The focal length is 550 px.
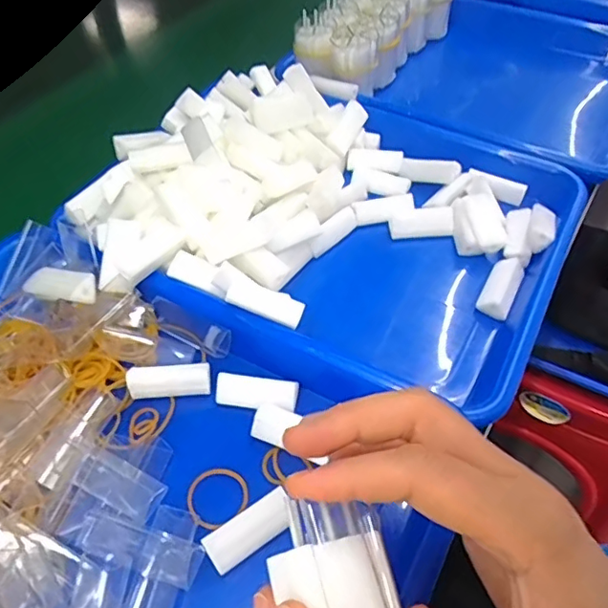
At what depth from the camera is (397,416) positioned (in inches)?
7.48

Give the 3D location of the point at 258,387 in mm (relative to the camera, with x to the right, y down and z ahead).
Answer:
(-26, 47, 310)

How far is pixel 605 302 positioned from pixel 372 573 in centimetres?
62.9

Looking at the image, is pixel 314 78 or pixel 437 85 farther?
pixel 437 85

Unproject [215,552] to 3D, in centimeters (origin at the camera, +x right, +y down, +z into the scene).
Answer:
(-4.1, 11.5, 25.4)

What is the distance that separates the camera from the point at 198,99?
441 mm

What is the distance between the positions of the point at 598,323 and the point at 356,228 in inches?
17.24

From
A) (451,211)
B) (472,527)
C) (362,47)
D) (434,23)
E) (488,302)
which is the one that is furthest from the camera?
(434,23)

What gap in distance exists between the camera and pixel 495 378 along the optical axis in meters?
0.31

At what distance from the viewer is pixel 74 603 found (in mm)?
250

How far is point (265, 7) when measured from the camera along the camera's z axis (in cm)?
129.8

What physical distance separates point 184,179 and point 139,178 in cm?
5.2

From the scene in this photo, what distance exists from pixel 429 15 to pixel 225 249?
40.0 centimetres

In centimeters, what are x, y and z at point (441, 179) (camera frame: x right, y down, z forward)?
(10.7, -9.7, 42.8)

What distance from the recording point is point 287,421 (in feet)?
0.97

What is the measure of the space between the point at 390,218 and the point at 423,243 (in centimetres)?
3.2

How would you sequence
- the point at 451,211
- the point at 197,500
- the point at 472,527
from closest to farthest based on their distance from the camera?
the point at 472,527
the point at 197,500
the point at 451,211

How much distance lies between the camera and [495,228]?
0.39 meters

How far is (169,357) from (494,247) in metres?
0.23

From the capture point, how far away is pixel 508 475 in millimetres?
183

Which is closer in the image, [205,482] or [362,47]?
[205,482]

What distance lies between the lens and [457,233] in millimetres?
397

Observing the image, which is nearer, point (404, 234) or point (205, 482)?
point (205, 482)
